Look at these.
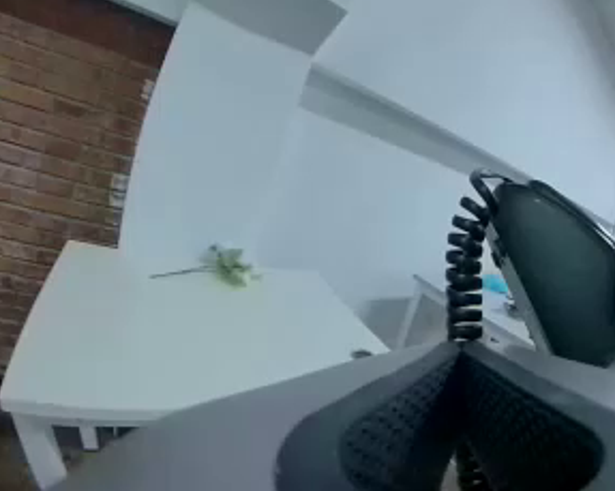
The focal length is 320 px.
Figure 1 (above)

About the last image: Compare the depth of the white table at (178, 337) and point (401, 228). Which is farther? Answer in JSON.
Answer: {"estimate": "point (401, 228)"}
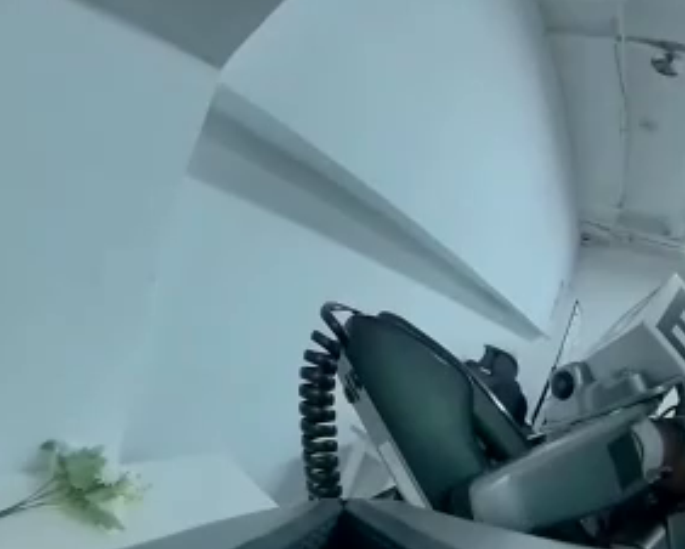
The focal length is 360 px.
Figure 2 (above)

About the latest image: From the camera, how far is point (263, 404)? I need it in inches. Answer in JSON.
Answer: {"estimate_in": 42.4}
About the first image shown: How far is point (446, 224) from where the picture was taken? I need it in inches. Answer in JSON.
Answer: {"estimate_in": 69.5}
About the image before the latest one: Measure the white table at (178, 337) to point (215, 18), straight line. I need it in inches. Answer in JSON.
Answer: {"estimate_in": 31.7}
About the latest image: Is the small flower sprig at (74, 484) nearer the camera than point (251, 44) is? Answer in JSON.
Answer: {"estimate": true}
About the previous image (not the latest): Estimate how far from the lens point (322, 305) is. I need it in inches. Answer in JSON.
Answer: {"estimate_in": 40.7}
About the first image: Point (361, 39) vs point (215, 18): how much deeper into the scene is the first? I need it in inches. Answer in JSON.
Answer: {"estimate_in": 7.2}
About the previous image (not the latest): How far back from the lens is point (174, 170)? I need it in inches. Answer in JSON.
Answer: {"estimate_in": 38.3}
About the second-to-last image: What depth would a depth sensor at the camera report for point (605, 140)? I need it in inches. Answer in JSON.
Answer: {"estimate_in": 82.9}
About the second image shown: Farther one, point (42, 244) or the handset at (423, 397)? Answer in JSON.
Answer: {"estimate": "point (42, 244)"}
